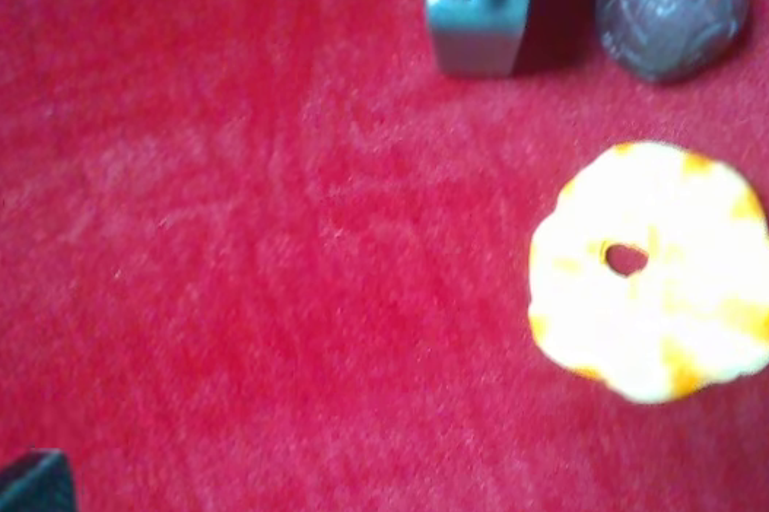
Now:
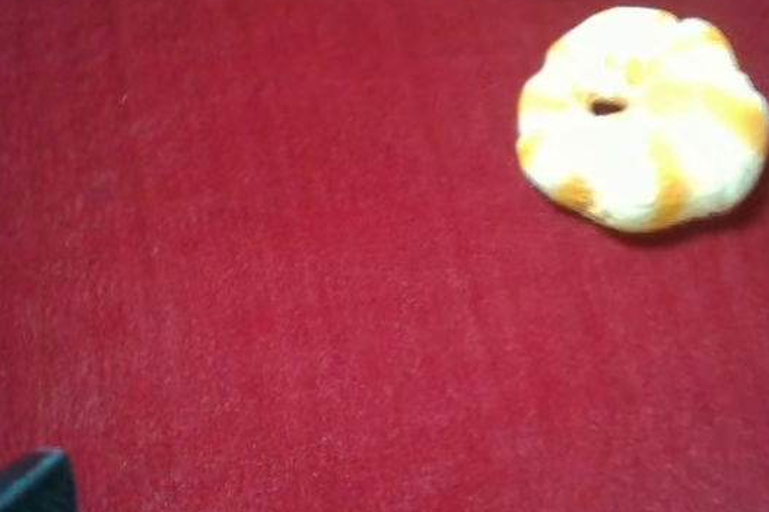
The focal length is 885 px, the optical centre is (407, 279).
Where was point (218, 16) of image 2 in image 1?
[195, 162]
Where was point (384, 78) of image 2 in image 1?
[383, 222]
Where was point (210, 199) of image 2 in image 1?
[226, 377]
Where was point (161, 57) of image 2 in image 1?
[144, 219]
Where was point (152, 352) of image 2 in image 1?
out of view
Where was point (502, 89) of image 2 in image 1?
[511, 228]
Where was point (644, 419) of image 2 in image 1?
out of view
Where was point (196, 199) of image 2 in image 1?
[212, 378]
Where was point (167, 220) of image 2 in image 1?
[188, 404]
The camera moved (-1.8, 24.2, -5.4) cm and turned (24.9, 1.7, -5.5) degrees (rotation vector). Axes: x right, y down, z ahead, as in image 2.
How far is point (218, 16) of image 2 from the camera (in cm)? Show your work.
In image 1: (195, 162)
Lens distortion: small
Corrected for the turn = (195, 162) rotated by (-24.9, -1.7, 5.5) degrees = (153, 533)
Shift in y = 533 − 16 = 517 px
Pixels from centre = 533 − 279 = 254 px
Depth = (focal length × move down − pixels from centre × move ahead) ÷ shift = (885 × 24.2 − 254 × (-5.4)) ÷ 517 = (21417 − (-1371.6)) ÷ 517 = 22788.6 ÷ 517 = 44.1 cm
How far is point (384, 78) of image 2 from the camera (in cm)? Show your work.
In image 1: (383, 222)
Lens distortion: small
Corrected for the turn = (383, 222) rotated by (-24.9, -1.7, 5.5) degrees = (340, 618)
Shift in y = 618 − 78 = 540 px
Pixels from centre = 618 − 279 = 339 px
Depth = (focal length × move down − pixels from centre × move ahead) ÷ shift = (885 × 24.2 − 339 × (-5.4)) ÷ 540 = (21417 − (-1830.6)) ÷ 540 = 23247.6 ÷ 540 = 43.1 cm
